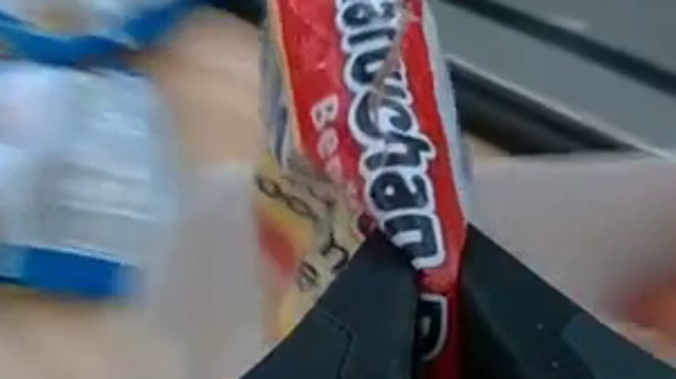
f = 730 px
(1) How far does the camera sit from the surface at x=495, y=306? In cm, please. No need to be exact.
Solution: The surface at x=495, y=306 sits about 8 centimeters away.
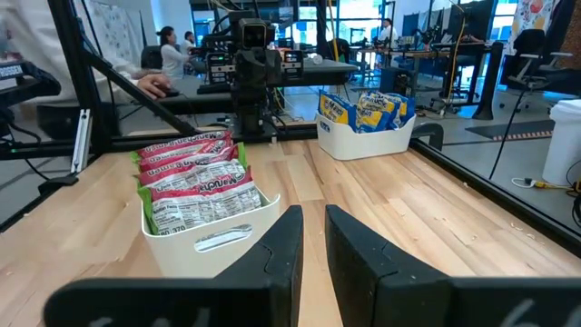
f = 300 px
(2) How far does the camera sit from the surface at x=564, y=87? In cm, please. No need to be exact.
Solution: The surface at x=564, y=87 sits about 408 centimeters away.
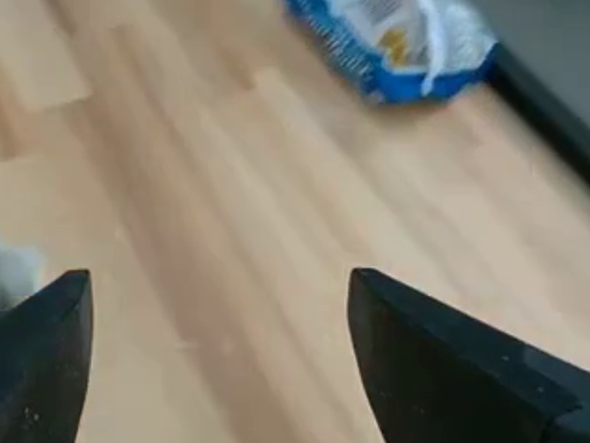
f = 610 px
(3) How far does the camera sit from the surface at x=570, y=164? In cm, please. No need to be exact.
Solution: The surface at x=570, y=164 sits about 42 centimeters away.
